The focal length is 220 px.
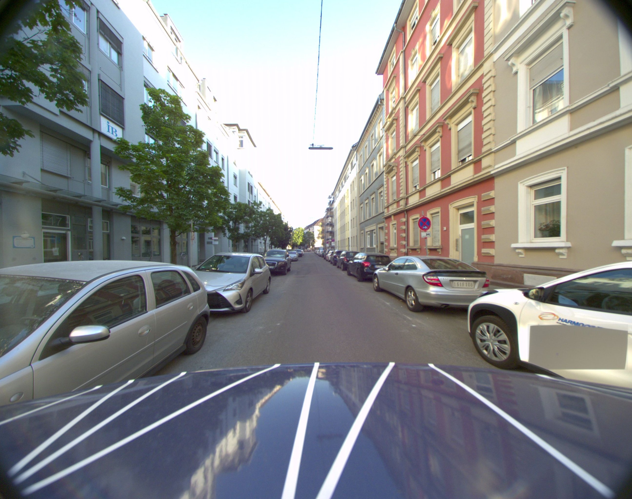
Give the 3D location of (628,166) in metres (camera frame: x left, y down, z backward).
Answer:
(-6.57, -1.80, -4.68)

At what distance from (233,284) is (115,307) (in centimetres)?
325

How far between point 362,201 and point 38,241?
2630 centimetres

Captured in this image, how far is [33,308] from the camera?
182cm

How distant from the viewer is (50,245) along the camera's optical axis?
33.8ft

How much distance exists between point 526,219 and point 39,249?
16796mm

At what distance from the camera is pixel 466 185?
9.24 metres

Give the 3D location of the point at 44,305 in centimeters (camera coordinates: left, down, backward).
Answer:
(226, 44, -184)

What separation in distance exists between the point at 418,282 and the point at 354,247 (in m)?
27.8

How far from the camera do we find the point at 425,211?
12.9m

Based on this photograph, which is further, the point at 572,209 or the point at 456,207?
the point at 456,207

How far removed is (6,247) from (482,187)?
55.3 feet

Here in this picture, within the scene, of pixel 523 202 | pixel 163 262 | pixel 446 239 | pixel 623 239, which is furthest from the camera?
pixel 163 262

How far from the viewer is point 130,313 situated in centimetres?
233

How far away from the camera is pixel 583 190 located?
546 centimetres

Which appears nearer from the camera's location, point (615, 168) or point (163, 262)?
point (615, 168)

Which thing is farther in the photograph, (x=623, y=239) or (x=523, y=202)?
(x=523, y=202)

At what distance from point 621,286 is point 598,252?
5.32m

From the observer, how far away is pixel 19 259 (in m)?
7.58

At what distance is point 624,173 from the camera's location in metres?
4.77

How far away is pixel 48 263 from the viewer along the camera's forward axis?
8587 millimetres

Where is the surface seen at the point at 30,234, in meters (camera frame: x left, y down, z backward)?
(10.17, -0.63, -7.88)

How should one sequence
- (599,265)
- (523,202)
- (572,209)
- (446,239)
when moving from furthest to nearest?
(446,239) → (523,202) → (572,209) → (599,265)
